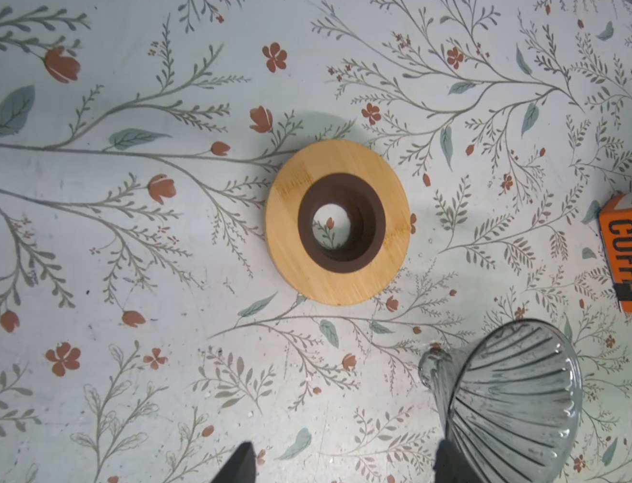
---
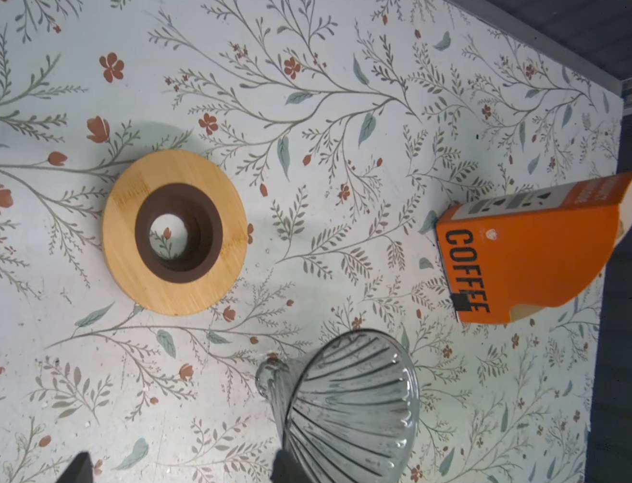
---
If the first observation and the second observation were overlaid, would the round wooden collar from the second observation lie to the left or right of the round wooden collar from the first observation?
left
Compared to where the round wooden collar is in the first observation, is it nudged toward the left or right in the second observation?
left
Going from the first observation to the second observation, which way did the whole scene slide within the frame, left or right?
left
